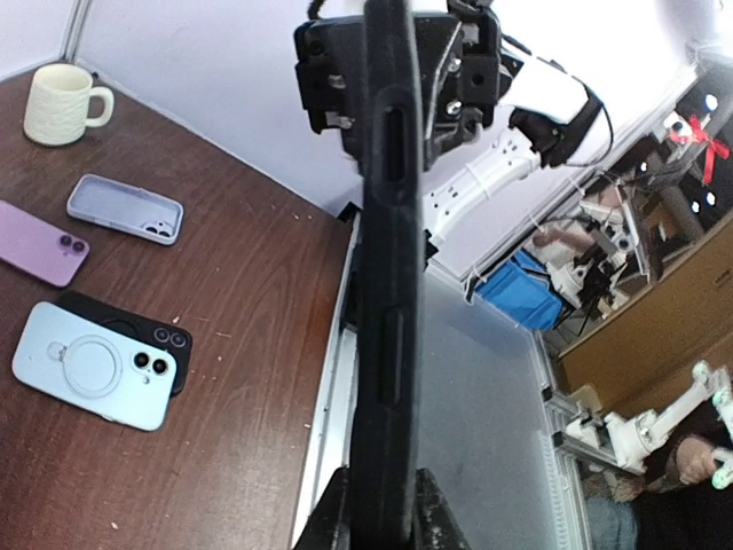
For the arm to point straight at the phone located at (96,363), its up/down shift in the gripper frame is 8.7 centimetres down.
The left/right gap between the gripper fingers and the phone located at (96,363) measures 24.8 centimetres to the left.
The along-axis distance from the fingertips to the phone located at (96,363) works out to 15.5 centimetres.
